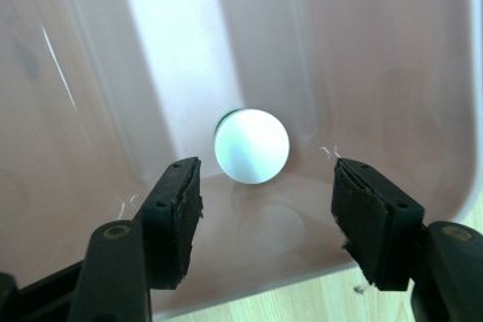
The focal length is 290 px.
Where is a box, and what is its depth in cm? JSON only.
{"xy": [58, 101], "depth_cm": 18.8}
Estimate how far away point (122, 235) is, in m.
0.066
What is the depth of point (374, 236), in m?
0.074
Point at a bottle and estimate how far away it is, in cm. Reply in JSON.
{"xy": [250, 146], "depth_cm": 15.4}
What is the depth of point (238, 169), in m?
0.155
